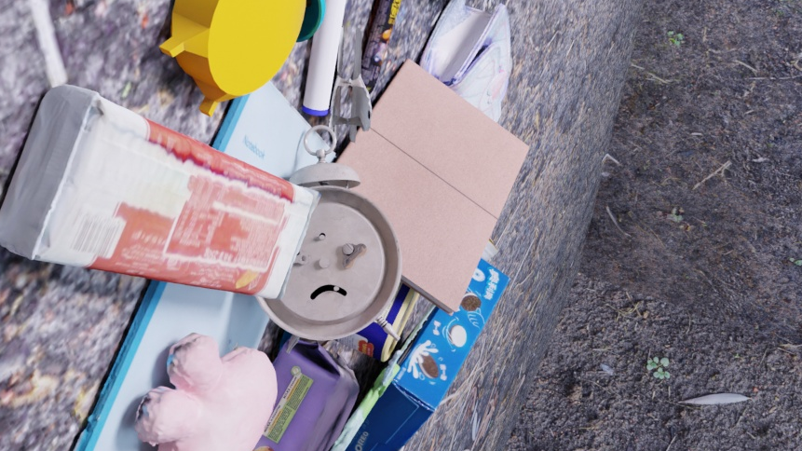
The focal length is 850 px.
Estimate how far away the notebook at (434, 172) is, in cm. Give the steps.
Endpoints: (513, 134), (408, 285)
Actual size ≈ 15.5 cm
Size in the image = √((513 - 408)² + (285 - 134)²) = 184 px
Depth = focal length · actual size / size in the image = 850 · 15.5 / 184 = 71.6 cm
